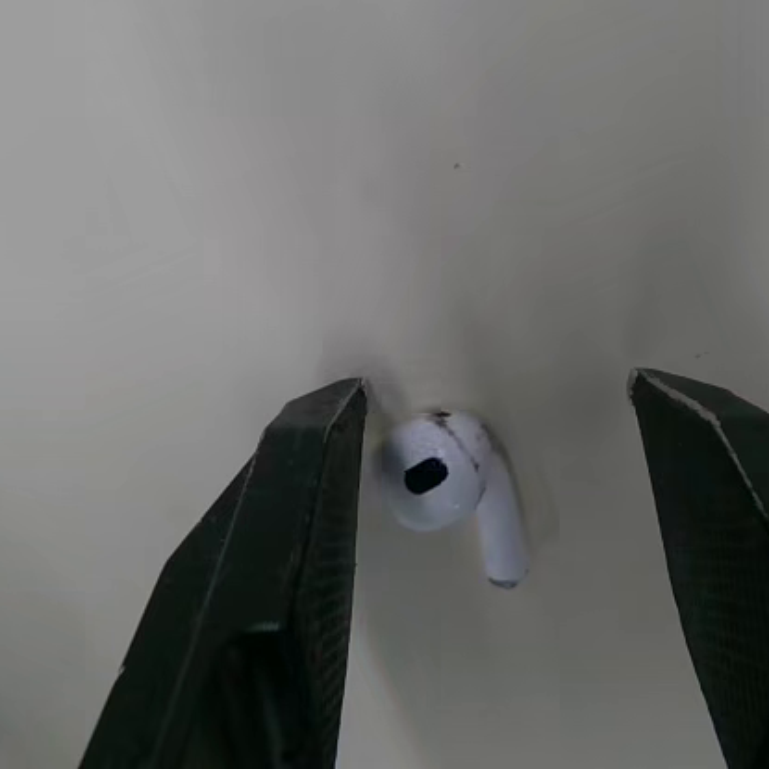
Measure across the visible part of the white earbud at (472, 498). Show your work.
Physical span ≈ 1.7 cm
Edges: (403, 522), (512, 485)
Span in pixels = √((512 − 403)² + (522 − 485)²) = 115 px
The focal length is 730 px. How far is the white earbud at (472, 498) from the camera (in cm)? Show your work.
Depth = focal length × physical span / span in pixels = 730 × 1.7 / 115 = 10.8 cm
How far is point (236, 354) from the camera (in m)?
0.104
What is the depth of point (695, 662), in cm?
8.2
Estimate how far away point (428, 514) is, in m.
0.103
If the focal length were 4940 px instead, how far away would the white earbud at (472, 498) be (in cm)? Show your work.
Depth = focal length × physical span / span in pixels = 4940 × 1.7 / 115 = 73.0 cm
